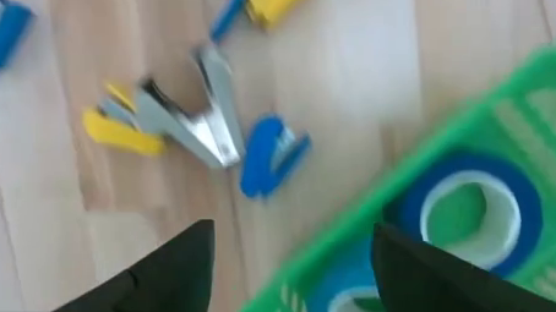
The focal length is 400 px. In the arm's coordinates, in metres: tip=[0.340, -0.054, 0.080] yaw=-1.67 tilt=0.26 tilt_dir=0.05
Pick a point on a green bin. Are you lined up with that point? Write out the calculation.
Green bin: at (550, 131)
Where the gripper would land: (284, 187)
Gap right in the image ≈ 0.107 m
Gap up in the image ≈ 0.030 m
Image right, in the arm's axes = (cos(yaw), sin(yaw)) = (cos(-1.67), sin(-1.67)) = (-0.099, -0.995)
Image up, in the arm's axes = (-sin(yaw), cos(yaw)) = (0.995, -0.099)
Move = gap right * image right + gap up * image up = 0.107 * (-0.099, -0.995) + 0.030 * (0.995, -0.099) = (0.019, -0.109) m
Target = tip + move = (0.340, -0.054) + (0.019, -0.109) = (0.359, -0.163) m
Length of the move = sqrt(0.019^2 + (-0.109)^2) = 0.111 m
Lined up (within 0.02 m)? 0.111 >= 0.02, so no
